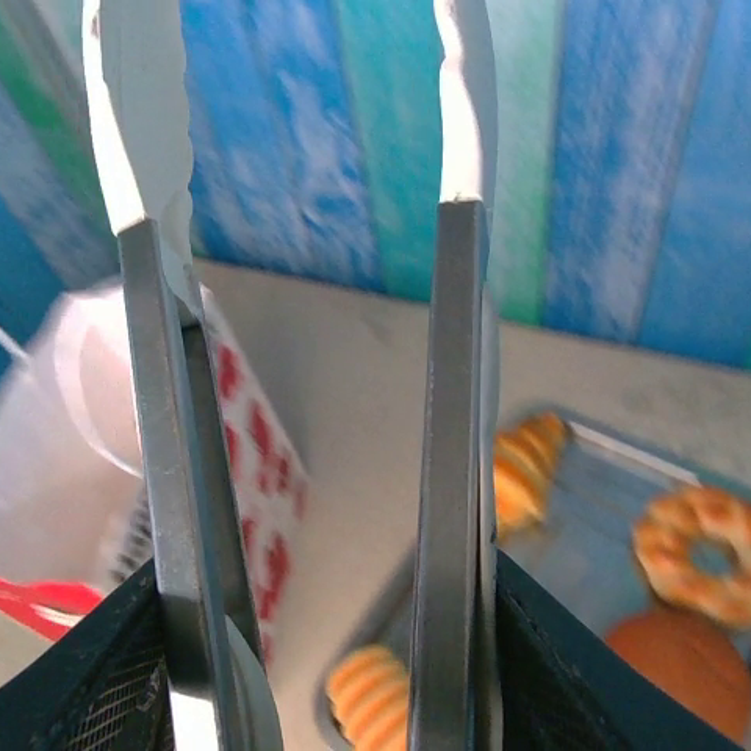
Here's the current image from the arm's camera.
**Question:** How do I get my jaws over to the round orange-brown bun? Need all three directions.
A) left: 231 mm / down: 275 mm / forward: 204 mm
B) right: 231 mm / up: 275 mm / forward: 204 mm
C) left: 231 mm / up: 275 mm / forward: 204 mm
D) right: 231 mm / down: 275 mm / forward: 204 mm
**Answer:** D) right: 231 mm / down: 275 mm / forward: 204 mm

